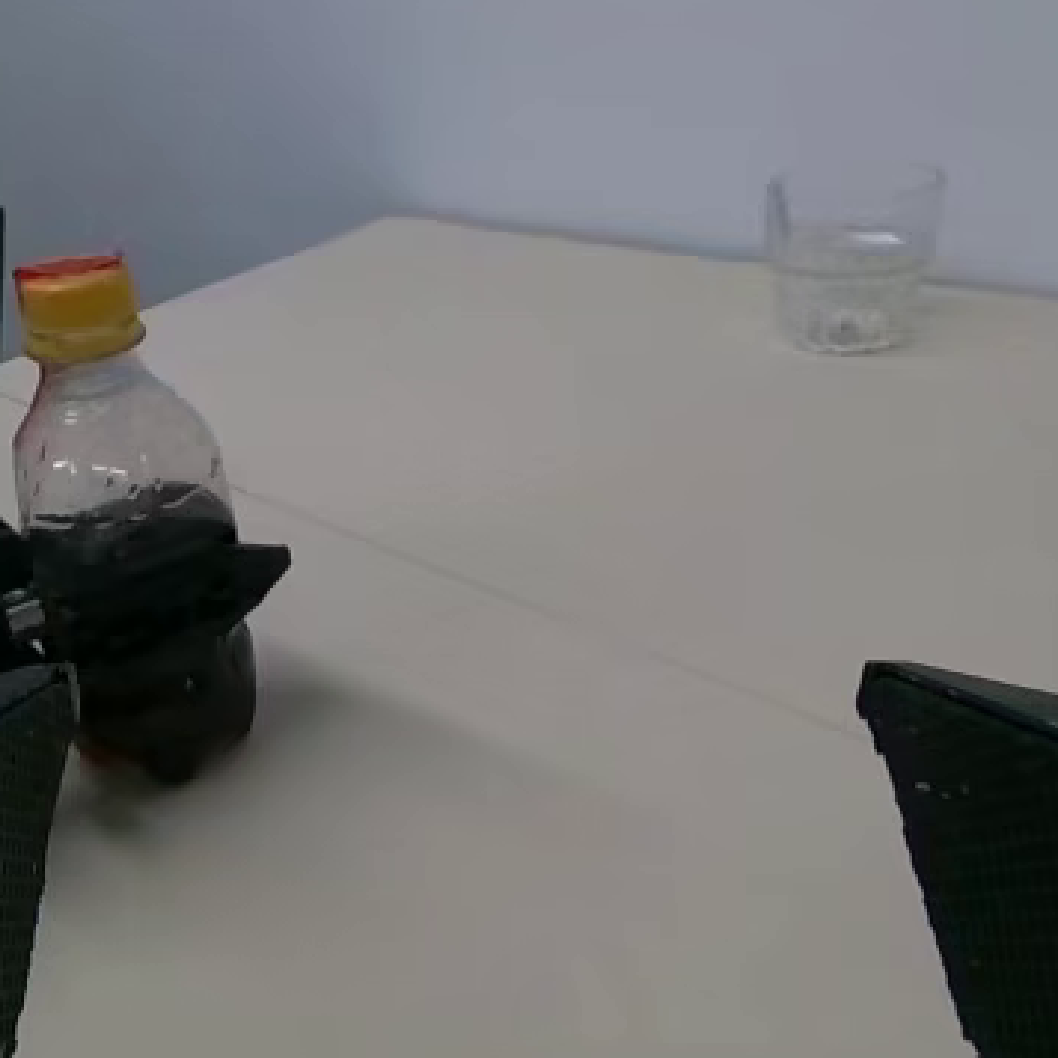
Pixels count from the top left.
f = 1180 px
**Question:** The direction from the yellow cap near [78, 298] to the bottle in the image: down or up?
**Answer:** down

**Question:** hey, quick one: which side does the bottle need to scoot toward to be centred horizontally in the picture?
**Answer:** right

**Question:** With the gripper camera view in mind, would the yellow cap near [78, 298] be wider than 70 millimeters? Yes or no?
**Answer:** no

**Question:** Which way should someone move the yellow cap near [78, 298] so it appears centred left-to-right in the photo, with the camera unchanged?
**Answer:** right

